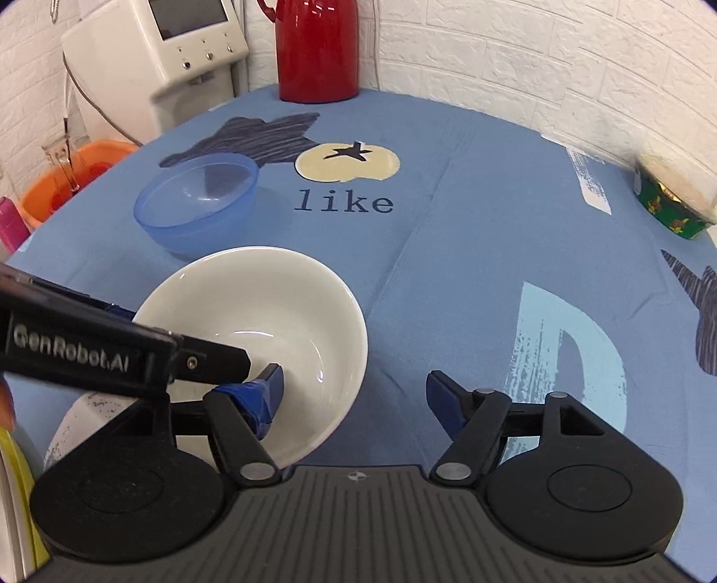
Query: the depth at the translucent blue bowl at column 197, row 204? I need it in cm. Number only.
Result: 27.0
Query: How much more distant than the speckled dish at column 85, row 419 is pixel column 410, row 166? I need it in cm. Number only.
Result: 17.9
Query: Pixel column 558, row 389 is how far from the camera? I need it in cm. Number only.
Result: 16.7
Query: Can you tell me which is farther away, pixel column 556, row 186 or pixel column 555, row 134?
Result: pixel column 555, row 134
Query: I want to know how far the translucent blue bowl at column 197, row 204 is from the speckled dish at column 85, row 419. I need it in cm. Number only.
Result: 20.3
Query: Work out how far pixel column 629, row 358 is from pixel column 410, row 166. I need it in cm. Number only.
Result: 26.8
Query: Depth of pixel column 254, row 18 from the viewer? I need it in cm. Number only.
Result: 47.8
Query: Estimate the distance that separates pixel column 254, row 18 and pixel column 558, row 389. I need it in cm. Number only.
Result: 75.6
